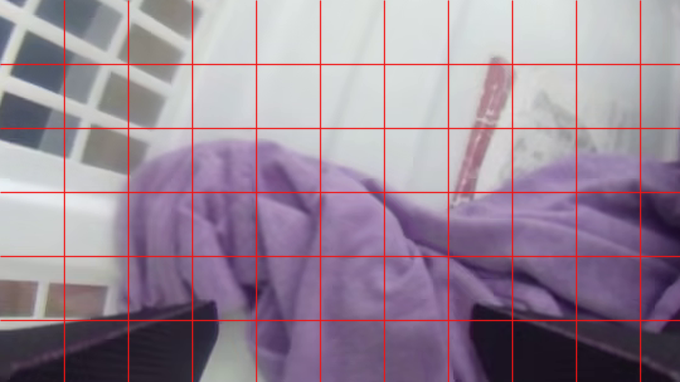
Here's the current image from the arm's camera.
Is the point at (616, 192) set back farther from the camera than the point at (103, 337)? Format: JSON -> {"answer": true}
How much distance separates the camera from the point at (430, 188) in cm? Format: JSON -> {"answer_cm": 16.9}
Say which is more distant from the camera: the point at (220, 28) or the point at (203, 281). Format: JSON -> {"answer": "point at (220, 28)"}
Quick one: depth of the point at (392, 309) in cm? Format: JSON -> {"answer_cm": 11.0}
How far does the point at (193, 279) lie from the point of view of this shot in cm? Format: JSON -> {"answer_cm": 13.0}
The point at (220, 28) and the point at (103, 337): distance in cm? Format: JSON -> {"answer_cm": 16.0}
